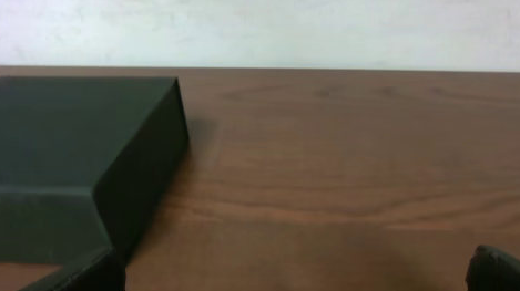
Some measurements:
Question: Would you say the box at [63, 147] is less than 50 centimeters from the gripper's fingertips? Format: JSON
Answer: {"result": true}

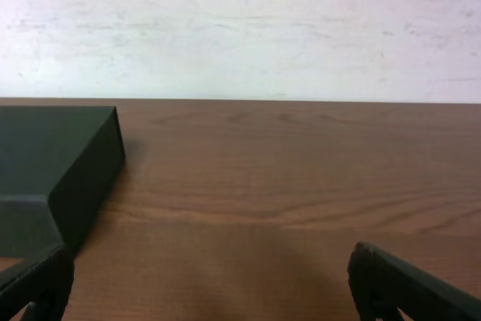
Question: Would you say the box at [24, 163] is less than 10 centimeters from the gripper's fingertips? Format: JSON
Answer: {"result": false}

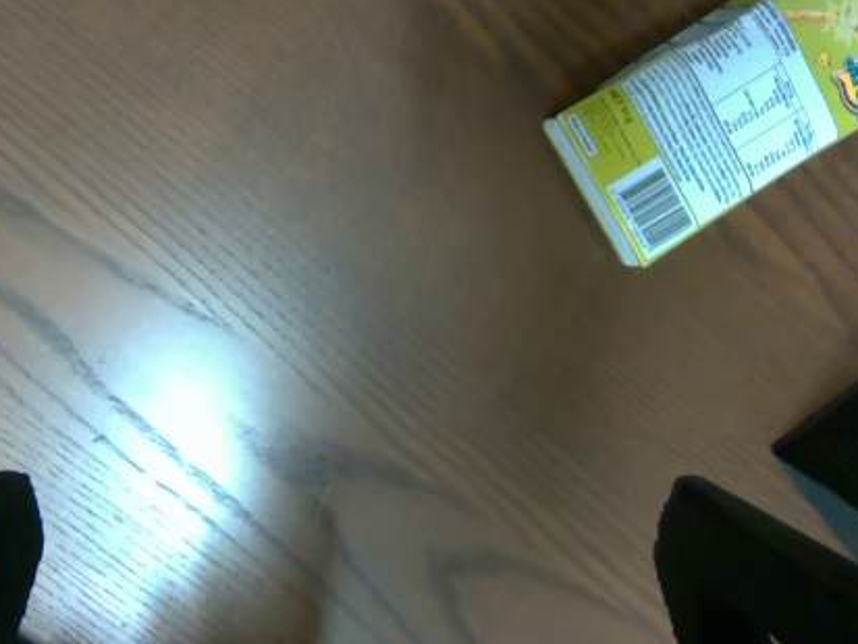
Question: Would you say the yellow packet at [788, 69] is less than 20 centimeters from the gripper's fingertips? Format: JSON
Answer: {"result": false}

